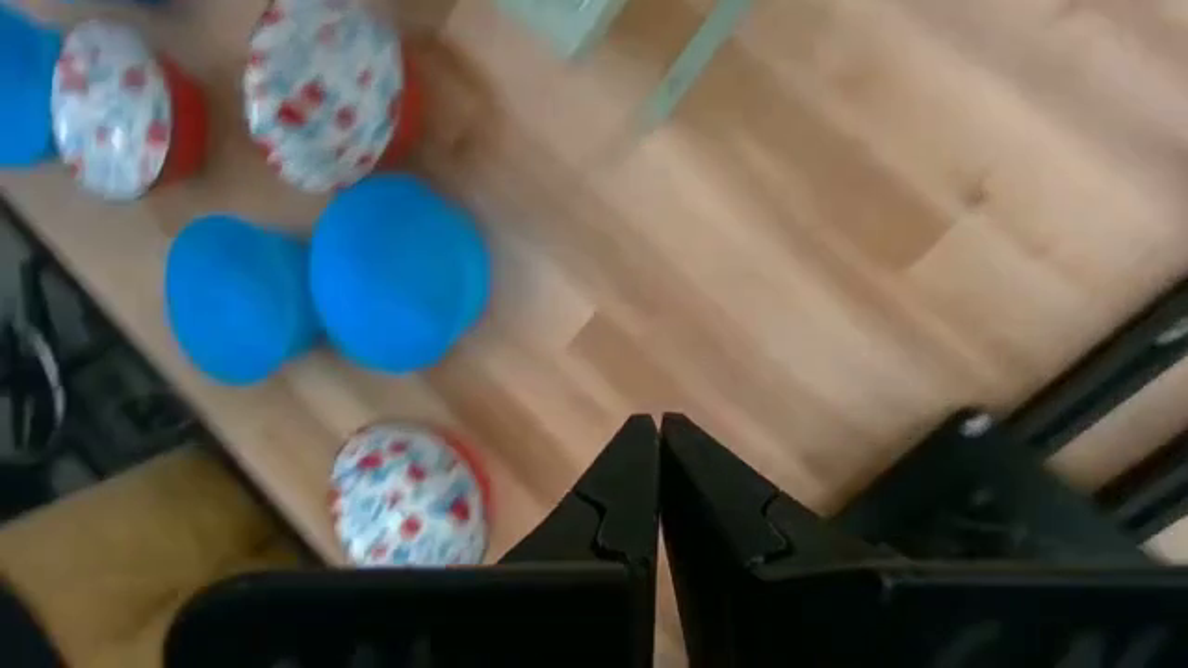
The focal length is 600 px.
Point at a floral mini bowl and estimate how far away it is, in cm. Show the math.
Position in the image: (125, 101)
Opposite edges: (51, 110), (205, 110)
Apparent size = 205 - 51 = 154 px
Real size ≈ 11.1 cm
Depth = focal length · real size / apparent size = 600 · 11.1 / 154 = 43.2 cm
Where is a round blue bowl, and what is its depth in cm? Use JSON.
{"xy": [30, 43], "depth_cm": 45.1}
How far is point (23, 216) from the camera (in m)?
0.552
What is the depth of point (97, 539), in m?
0.479
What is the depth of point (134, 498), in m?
0.507
